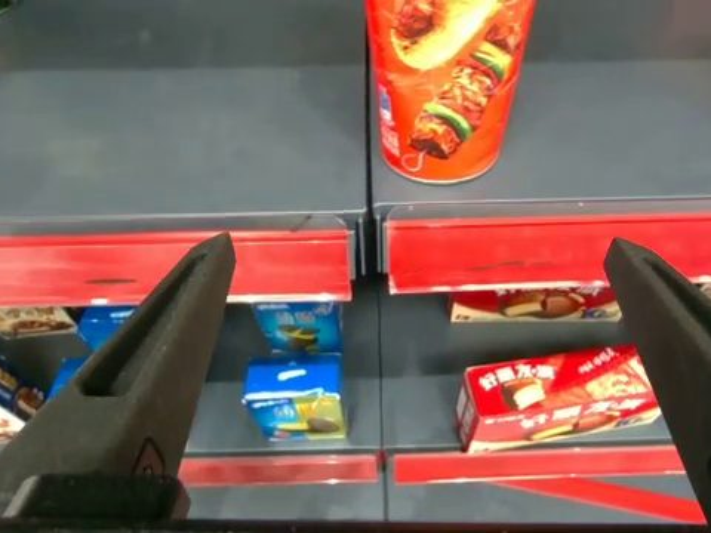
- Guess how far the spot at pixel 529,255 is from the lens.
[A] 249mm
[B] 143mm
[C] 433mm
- A
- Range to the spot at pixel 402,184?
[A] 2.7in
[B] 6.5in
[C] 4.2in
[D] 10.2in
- D
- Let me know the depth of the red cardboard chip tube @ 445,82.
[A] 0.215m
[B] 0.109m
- A
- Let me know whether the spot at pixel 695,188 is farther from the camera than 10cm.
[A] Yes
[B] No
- A
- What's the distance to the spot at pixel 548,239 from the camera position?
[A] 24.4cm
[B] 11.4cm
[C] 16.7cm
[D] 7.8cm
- A
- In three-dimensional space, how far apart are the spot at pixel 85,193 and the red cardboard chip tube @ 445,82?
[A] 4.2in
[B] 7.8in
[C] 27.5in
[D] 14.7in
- B
